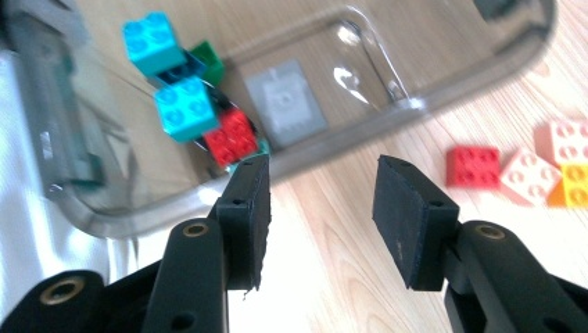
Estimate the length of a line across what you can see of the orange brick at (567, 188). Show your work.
Physical size ≈ 2.9 cm
Edges: (567, 165), (567, 206)
Size in the image = 206 − 165 = 41 px
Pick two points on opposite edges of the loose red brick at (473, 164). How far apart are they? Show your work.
Physical size ≈ 3.3 cm
Edges: (473, 144), (473, 188)
Size in the image = 188 − 144 = 44 px
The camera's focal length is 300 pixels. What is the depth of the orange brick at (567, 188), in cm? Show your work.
Depth = focal length × physical size / size in the image = 300 × 2.9 / 41 = 21.2 cm
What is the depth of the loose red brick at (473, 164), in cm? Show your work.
Depth = focal length × physical size / size in the image = 300 × 3.3 / 44 = 22.5 cm
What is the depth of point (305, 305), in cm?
23.7
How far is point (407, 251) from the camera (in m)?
0.082
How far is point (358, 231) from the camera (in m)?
0.243
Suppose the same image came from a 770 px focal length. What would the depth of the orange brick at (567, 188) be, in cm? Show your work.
Depth = focal length × physical size / size in the image = 770 × 2.9 / 41 = 54.5 cm
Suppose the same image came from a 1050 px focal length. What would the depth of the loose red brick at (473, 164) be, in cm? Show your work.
Depth = focal length × physical size / size in the image = 1050 × 3.3 / 44 = 78.8 cm
